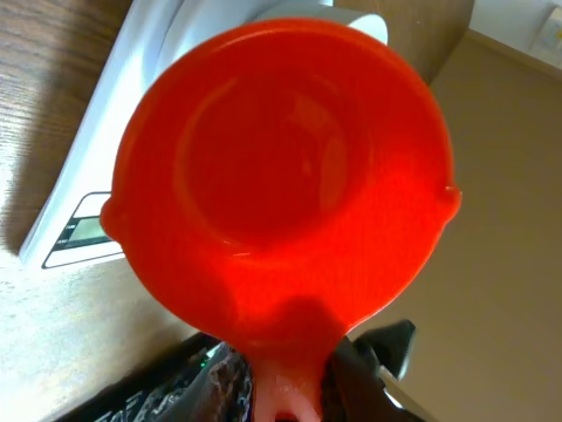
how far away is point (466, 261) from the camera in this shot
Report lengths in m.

0.902 m.

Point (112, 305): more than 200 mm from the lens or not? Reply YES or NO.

YES.

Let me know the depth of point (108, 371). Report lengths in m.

0.392 m.

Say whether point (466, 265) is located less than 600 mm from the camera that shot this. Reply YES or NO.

NO.

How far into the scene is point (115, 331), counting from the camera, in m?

0.352 m.

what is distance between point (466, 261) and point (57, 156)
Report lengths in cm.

91.7 cm.

